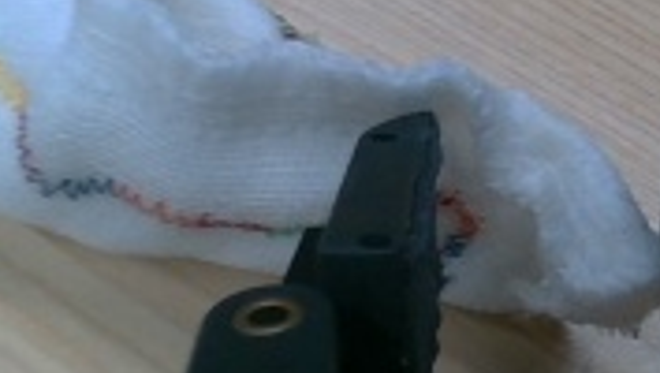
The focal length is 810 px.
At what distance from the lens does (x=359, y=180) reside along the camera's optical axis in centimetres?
8.4

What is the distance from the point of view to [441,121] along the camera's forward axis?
10.1cm

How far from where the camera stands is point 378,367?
0.074 meters

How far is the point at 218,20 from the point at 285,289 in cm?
7.3

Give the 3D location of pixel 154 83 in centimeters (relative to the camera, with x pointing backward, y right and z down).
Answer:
(-10.4, -2.1, -1.3)

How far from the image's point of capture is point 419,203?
8.1 cm

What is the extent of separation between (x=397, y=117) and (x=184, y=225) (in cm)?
4.2

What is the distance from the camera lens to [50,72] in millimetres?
132

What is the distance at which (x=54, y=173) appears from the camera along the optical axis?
136 millimetres

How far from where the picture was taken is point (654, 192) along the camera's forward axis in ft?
0.461

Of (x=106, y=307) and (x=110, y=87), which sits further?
(x=106, y=307)

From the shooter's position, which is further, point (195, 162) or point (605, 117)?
point (605, 117)

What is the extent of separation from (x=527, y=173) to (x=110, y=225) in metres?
0.071

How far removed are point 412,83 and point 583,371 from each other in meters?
0.062

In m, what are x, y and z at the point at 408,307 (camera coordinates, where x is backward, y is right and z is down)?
(-0.072, 0.007, 0.011)

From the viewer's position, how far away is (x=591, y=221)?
0.095m

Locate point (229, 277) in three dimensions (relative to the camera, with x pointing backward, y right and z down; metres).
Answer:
(-0.135, -0.015, 0.014)

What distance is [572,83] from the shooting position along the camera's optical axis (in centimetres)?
15.4

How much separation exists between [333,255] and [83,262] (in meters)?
0.082

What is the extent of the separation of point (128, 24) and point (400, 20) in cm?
7.1
